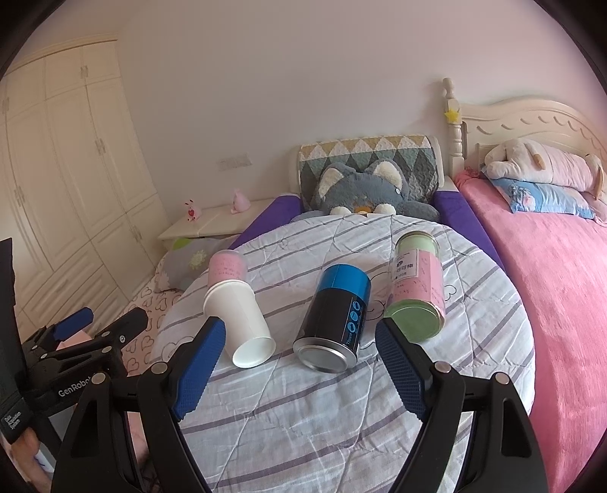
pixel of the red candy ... Red candy not visible.
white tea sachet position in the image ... No white tea sachet in view.
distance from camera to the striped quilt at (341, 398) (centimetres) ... 19.9
